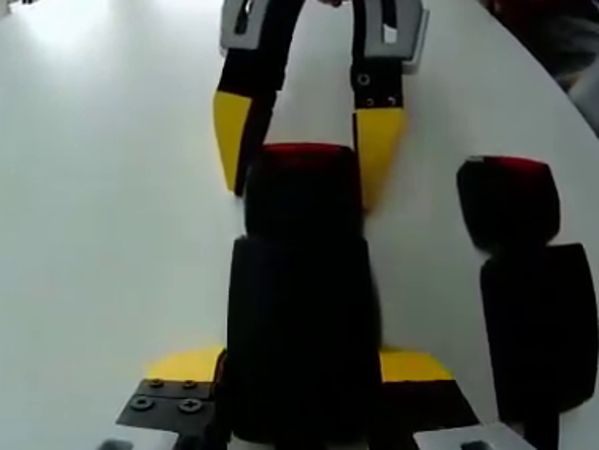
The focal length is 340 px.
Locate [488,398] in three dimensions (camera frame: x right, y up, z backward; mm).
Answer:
(81, -77, -116)

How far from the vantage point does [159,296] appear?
0.467 ft

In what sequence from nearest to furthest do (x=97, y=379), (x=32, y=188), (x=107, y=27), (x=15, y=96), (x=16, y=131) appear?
(x=97, y=379) → (x=32, y=188) → (x=16, y=131) → (x=15, y=96) → (x=107, y=27)

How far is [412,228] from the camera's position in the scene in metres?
0.16

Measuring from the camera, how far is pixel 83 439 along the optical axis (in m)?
0.10

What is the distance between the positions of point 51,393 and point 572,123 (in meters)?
0.39

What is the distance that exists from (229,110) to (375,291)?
10.6 centimetres

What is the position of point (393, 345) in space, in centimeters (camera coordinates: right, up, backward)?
(3.9, -5.1, -13.1)

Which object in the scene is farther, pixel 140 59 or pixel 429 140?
pixel 140 59

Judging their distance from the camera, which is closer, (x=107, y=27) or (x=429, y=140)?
(x=429, y=140)

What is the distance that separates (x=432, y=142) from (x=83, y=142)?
23.1 centimetres

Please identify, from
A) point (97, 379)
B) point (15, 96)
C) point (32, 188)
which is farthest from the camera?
point (15, 96)

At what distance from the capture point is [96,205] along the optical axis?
167mm

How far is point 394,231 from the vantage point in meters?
0.16

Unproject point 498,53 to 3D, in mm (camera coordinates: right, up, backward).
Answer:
(191, 156, -248)

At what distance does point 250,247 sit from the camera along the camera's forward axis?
0.390 ft

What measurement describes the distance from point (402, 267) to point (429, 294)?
0.059 ft

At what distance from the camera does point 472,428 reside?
60mm

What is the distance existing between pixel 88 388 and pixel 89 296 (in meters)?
0.05

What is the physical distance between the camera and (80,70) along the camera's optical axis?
24.3cm

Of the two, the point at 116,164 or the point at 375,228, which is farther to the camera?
the point at 116,164

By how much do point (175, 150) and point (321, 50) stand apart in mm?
141

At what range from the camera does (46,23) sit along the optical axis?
1.100 ft
